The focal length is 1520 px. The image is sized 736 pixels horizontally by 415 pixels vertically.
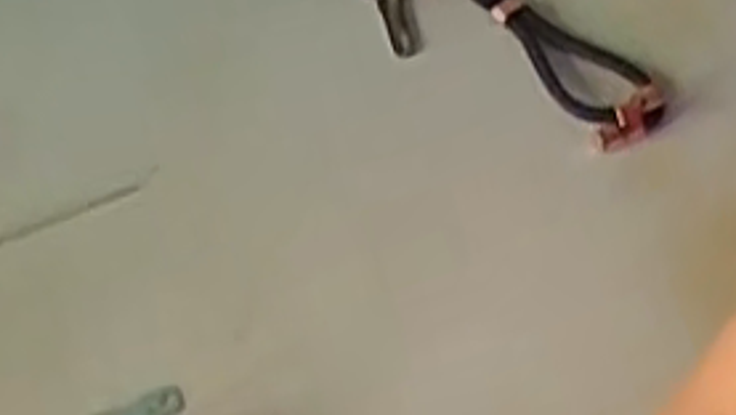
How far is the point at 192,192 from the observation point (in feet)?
1.91

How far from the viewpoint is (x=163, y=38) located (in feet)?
2.55

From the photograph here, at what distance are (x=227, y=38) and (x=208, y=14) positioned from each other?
0.01 metres

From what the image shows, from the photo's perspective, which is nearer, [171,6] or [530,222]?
[530,222]

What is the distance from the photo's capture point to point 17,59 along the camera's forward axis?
82.9 cm

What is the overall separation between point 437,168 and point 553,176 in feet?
0.14

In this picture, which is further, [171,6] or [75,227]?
[171,6]

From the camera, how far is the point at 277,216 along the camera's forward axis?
553mm

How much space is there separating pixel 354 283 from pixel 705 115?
0.15 m

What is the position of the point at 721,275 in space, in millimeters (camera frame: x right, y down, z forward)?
(123, 24, 520)

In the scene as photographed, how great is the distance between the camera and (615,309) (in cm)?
51.4

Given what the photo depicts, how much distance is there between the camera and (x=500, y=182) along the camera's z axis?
0.55 metres

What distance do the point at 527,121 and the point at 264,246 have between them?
0.11 metres

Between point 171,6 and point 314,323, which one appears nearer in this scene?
point 314,323

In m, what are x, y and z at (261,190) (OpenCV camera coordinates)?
(-0.039, -0.006, 0.569)

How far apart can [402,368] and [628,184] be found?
0.382 ft

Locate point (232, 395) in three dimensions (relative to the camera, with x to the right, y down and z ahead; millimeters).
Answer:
(-44, 61, 502)

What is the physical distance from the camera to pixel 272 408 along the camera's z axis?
0.50m

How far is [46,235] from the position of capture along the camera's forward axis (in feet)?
1.85

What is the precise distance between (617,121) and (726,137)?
0.136ft

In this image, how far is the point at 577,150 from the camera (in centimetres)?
56.4
